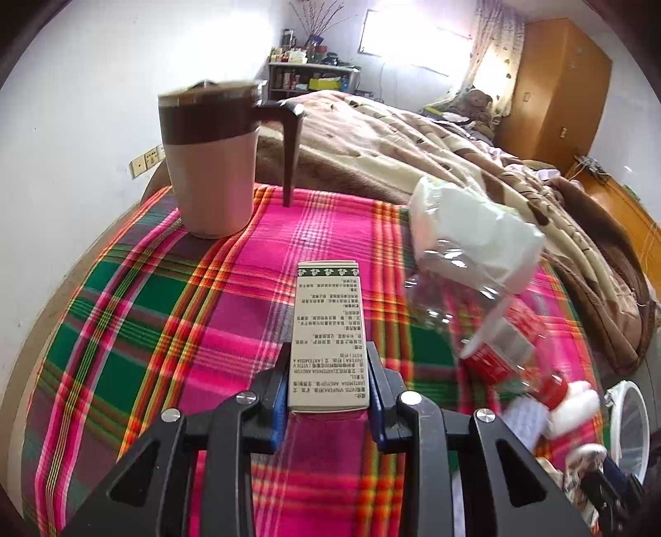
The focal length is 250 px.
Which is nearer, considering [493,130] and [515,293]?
[515,293]

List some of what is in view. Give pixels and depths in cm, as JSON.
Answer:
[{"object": "plaid cloth", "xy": [136, 314], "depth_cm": 14.8}, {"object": "white bag", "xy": [475, 219], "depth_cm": 19.1}, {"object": "small printed carton", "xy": [329, 335], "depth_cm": 10.2}]

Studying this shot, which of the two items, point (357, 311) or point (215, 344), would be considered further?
point (215, 344)

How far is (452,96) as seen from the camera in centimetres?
157.4

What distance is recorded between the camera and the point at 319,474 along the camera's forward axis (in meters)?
0.109

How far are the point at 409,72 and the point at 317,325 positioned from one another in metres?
2.597

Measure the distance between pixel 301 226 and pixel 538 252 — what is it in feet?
0.779

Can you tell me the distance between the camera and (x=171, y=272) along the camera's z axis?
0.582 feet

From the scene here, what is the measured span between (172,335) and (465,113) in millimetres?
2531

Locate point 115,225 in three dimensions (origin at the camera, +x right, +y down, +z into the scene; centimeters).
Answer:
(-95.7, -27.1, 82.8)

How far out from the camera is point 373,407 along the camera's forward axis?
8.3cm

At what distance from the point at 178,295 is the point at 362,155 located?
0.465 meters

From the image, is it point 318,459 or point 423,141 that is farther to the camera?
point 423,141

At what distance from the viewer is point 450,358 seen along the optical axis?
0.543 feet

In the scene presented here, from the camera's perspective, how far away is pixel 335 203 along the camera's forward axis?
264 mm

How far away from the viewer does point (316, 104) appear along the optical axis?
750mm

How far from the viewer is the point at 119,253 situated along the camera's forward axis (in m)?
0.179

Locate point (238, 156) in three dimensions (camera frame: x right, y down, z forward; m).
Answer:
(-0.067, -0.097, 0.166)
